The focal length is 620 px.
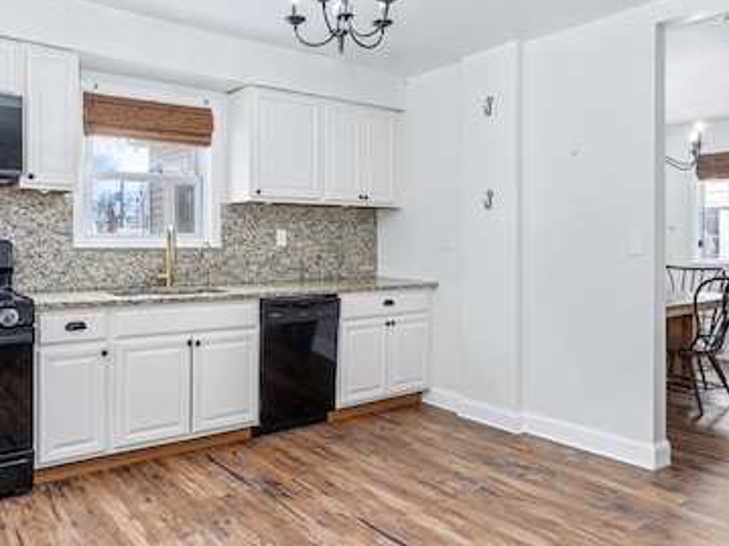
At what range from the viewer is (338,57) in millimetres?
4276

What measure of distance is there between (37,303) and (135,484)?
100 centimetres

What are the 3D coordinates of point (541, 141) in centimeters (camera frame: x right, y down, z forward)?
(105, -82, 402)

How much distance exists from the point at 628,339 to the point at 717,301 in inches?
70.4

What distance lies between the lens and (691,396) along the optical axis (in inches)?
208

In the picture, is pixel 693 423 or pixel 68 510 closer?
pixel 68 510

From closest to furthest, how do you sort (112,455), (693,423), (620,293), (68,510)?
(68,510) → (112,455) → (620,293) → (693,423)

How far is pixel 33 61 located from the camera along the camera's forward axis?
2874mm

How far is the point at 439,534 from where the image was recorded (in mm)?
2645

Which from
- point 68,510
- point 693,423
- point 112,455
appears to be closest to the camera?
point 68,510

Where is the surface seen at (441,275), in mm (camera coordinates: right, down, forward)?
(521, 8, 4623)

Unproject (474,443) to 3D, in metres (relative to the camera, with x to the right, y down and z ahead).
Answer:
(0.61, 1.00, 3.87)

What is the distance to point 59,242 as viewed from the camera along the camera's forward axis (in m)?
3.31

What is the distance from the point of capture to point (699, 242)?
7.26 m

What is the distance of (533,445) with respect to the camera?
3900 mm

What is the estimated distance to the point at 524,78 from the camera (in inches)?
161

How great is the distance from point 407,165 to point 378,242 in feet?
2.21

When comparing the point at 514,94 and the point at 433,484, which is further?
the point at 514,94

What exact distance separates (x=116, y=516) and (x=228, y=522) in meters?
0.49

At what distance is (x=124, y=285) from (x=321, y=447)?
1518 mm

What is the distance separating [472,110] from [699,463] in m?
2.43

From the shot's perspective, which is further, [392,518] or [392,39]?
[392,39]

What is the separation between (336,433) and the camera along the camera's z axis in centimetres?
389
